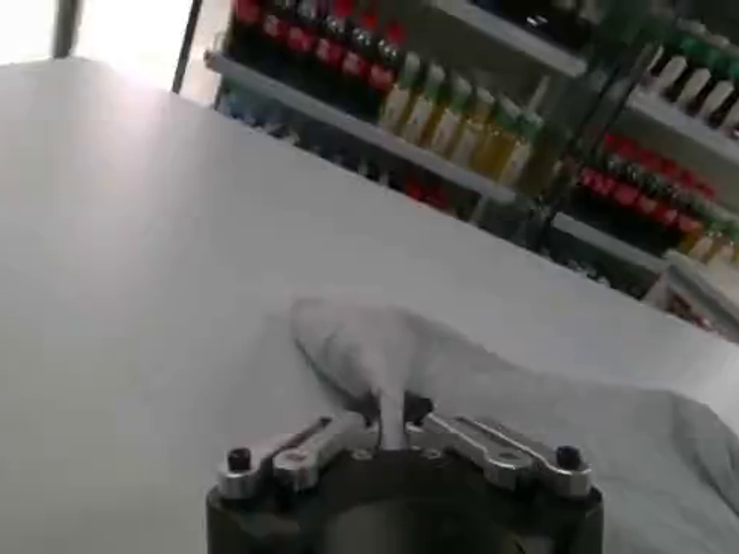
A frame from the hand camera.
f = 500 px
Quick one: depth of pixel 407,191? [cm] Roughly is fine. Somewhere near 141 cm.
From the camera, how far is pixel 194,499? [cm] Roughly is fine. 18 cm, roughly.
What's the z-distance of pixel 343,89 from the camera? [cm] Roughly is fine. About 130 cm from the camera.
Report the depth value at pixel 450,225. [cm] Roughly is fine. It's about 60 cm away.
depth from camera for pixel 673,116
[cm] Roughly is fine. Somewhere near 130 cm.
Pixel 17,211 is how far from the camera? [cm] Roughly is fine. The depth is 27 cm.
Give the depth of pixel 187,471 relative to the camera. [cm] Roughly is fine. I'd estimate 18 cm.
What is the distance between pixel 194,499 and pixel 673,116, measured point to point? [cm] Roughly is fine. About 150 cm, straight-line.
